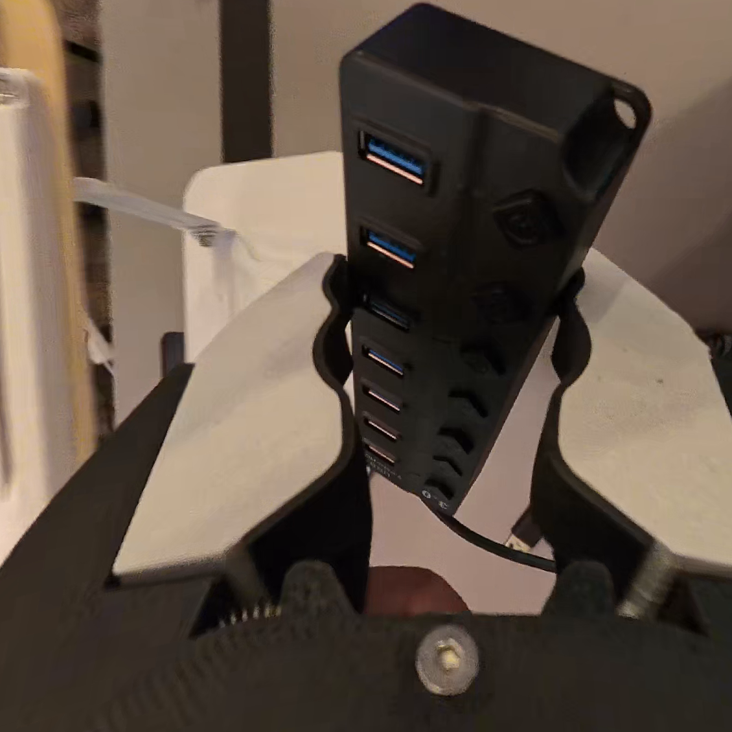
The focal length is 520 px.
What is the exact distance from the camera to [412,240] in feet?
0.315

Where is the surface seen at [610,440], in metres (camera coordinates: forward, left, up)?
(0.072, -0.036, -0.010)

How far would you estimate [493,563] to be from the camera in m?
0.316

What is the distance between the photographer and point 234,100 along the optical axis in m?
0.375

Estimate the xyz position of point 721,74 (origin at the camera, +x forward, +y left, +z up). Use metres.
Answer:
(0.205, -0.167, 0.138)

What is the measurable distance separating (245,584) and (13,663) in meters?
0.022

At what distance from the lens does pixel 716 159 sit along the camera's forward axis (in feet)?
0.699

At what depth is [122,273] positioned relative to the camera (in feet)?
1.546

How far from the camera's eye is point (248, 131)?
0.372 meters

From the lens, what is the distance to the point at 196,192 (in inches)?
15.88

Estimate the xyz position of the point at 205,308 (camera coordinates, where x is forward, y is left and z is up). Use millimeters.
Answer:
(412, 114, 48)

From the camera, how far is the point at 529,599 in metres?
0.307

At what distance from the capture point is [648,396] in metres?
0.077
